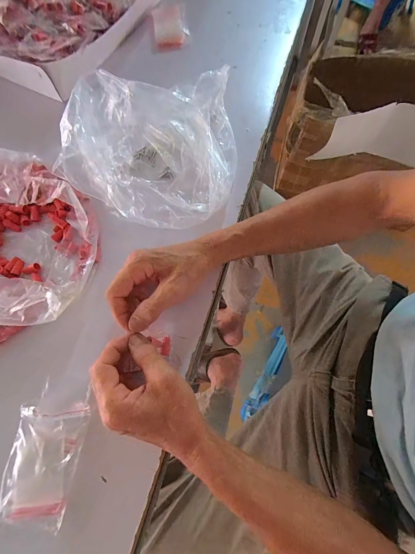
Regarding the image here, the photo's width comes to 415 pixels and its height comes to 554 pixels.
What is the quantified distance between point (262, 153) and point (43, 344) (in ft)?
1.411

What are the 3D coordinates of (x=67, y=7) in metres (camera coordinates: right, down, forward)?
(-0.239, -0.460, 0.437)

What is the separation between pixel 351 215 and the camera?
1.000ft

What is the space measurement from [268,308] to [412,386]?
0.827 metres

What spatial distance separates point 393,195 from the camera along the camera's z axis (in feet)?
0.960

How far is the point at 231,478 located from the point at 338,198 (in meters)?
0.318

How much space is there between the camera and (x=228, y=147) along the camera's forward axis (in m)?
0.390

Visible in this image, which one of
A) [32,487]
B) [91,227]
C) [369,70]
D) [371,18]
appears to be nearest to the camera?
[32,487]

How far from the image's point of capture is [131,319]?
10.49 inches

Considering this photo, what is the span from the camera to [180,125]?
0.398m

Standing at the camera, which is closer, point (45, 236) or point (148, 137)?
point (45, 236)

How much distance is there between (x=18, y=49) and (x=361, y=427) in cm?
74.4

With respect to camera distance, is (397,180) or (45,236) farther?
(45,236)

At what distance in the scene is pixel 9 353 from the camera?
12.62 inches

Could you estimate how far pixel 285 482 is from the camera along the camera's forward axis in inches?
10.05

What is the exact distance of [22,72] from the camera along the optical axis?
43.0cm

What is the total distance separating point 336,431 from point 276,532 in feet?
0.513

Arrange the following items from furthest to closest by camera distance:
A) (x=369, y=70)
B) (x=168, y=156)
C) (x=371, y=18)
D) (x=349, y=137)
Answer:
(x=371, y=18) → (x=369, y=70) → (x=349, y=137) → (x=168, y=156)

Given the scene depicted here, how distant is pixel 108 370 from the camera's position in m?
0.239

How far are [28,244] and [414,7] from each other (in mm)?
2711

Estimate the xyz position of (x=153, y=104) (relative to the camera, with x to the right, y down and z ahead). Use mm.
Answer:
(-82, -263, 389)

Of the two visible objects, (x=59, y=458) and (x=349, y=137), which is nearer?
(x=59, y=458)

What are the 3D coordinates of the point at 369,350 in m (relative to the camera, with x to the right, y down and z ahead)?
(0.218, 0.099, 0.343)
